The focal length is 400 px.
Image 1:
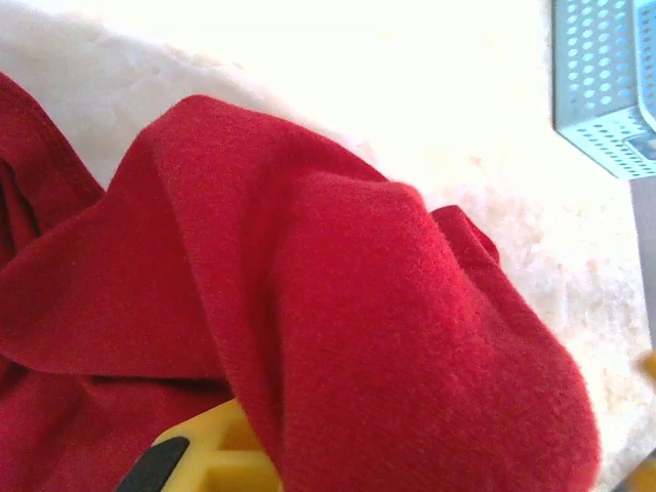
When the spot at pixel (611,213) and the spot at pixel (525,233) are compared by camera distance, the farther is the spot at pixel (611,213).
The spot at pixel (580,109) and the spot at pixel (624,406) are 36 centimetres apart.
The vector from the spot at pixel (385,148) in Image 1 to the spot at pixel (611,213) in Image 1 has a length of 41 centimetres.
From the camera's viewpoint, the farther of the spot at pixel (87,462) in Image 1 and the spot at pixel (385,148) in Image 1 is the spot at pixel (385,148) in Image 1.
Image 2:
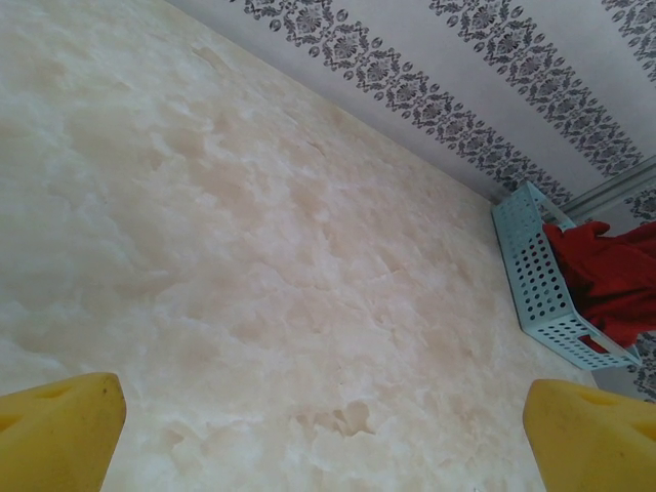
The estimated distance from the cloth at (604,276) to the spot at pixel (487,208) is 25 centimetres.
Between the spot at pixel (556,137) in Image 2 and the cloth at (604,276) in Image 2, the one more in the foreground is the cloth at (604,276) in Image 2.
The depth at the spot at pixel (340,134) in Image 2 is 54 centimetres.
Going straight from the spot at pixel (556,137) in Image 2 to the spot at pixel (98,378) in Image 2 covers 79 centimetres.
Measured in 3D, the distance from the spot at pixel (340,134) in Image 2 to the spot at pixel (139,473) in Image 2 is 44 centimetres.
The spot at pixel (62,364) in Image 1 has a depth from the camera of 14 centimetres.
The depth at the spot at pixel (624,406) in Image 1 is 49 centimetres.
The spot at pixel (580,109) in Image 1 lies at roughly 43 centimetres from the camera.
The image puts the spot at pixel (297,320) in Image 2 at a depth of 34 centimetres.
